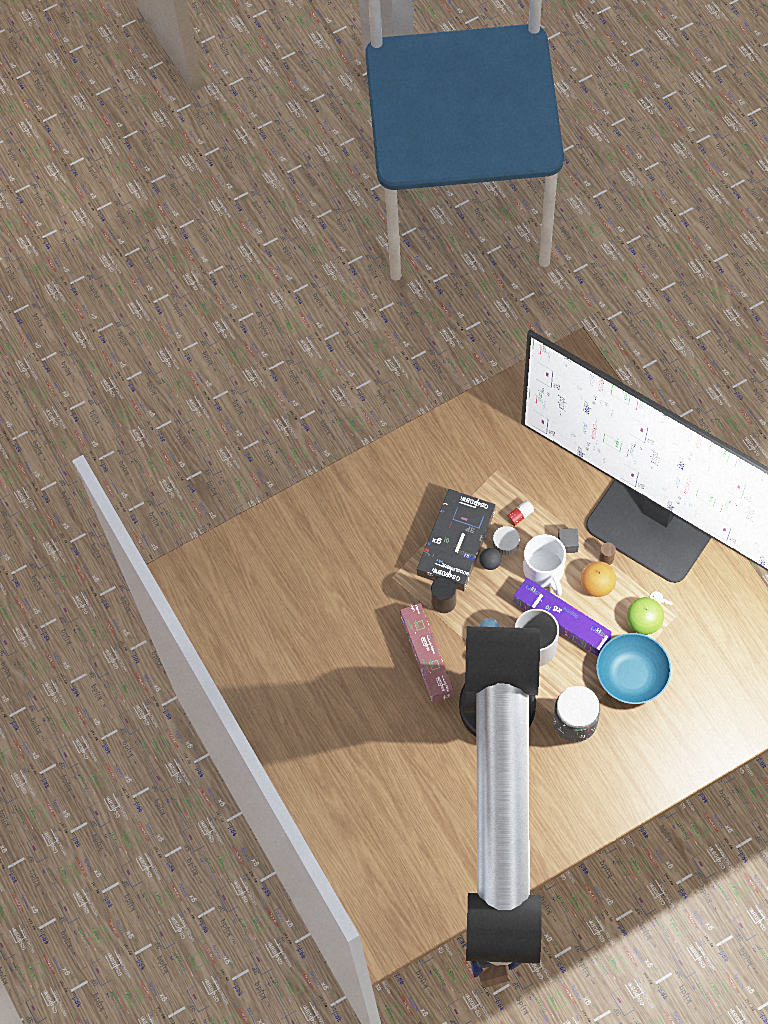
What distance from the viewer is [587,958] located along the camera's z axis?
4326 mm

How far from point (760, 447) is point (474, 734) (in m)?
1.466

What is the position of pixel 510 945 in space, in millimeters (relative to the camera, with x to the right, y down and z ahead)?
(201, 688, 3120)

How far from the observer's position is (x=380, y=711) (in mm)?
3701

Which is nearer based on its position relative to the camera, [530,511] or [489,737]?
[489,737]

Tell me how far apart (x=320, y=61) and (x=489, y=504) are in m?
1.914

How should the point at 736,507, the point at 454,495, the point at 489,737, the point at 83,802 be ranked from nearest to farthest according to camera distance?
the point at 489,737
the point at 736,507
the point at 454,495
the point at 83,802

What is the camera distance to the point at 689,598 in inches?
148.29

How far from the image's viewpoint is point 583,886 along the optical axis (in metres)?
4.388

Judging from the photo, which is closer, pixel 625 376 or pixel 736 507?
pixel 736 507

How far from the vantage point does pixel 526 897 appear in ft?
10.348

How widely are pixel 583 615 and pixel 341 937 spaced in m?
0.879

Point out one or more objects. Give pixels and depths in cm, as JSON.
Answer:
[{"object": "cap", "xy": [506, 540], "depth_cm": 379.9}, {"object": "battery", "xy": [520, 513], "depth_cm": 381.9}]

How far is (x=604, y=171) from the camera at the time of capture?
16.740 feet

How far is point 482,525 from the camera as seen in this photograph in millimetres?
3800

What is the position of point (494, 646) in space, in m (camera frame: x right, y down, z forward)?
(0.177, 0.216, 3.149)

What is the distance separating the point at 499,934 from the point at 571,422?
1.006m

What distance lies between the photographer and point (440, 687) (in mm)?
3673
